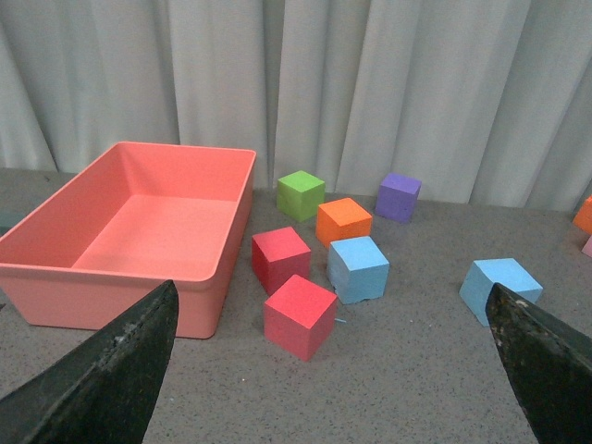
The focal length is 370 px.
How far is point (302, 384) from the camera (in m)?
0.383
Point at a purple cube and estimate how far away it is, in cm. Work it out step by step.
Location: (400, 190)
Edges: (390, 219), (403, 175)
Apparent size = √((403 - 390)² + (219 - 175)²) = 46 px
Actual size ≈ 8.2 cm
Depth = focal length × actual size / apparent size = 370 × 8.2 / 46 = 66.0 cm
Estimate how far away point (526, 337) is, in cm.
8.4
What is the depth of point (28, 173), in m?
0.738
